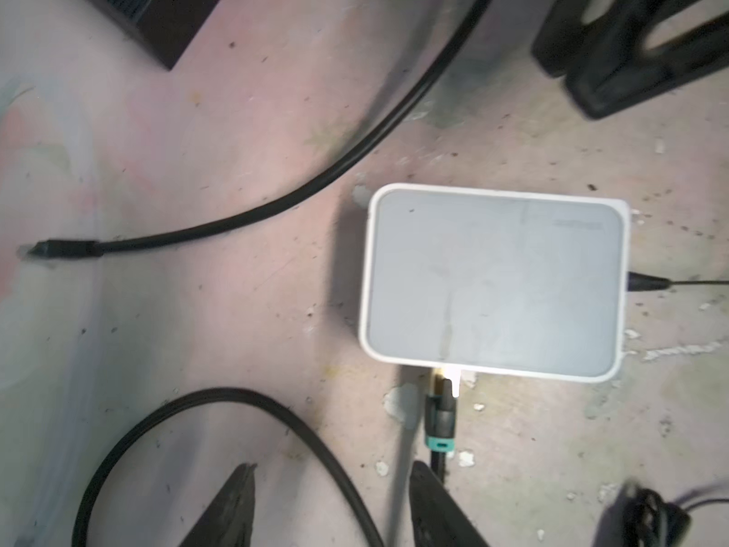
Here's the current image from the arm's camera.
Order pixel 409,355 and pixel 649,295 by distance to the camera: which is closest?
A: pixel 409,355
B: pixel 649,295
A
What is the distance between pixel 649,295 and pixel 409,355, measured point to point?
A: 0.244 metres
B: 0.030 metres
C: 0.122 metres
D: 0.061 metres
C
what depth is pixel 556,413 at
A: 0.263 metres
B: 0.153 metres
B
